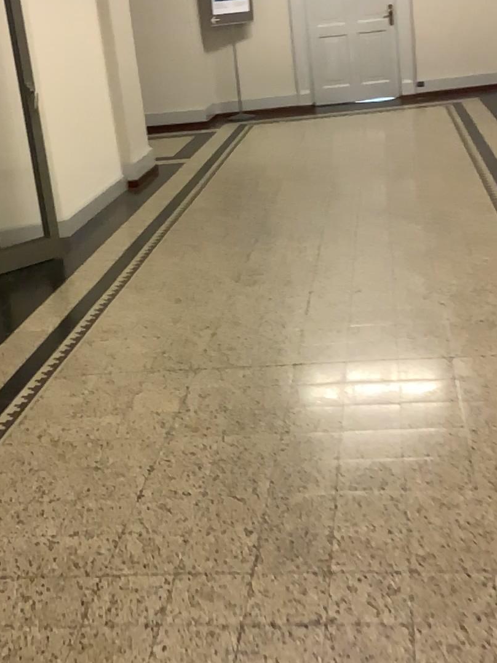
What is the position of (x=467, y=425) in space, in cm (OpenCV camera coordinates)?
(71, 30, 326)

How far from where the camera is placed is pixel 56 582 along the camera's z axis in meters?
2.67

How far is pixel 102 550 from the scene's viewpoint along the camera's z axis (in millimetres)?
2787

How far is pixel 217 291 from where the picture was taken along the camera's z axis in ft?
15.8

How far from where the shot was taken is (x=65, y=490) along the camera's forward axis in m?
3.13

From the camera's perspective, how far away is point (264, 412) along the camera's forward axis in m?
3.52

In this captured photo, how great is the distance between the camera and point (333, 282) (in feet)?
15.7

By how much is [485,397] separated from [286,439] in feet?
2.35

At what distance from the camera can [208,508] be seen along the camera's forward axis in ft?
9.62

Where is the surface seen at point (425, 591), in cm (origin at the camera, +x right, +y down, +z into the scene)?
(42, 62, 246)

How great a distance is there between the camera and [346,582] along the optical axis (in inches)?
99.5

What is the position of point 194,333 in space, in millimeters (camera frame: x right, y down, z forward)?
(-236, 8, 4332)

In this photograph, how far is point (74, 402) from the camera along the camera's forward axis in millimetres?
3771
